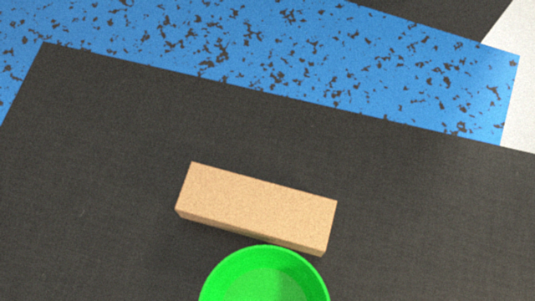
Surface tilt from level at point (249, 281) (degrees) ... 0 deg
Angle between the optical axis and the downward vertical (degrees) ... 21 deg
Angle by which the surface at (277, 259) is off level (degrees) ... 65 deg
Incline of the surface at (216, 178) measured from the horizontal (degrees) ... 0 deg
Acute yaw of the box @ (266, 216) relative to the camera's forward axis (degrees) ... 74 deg
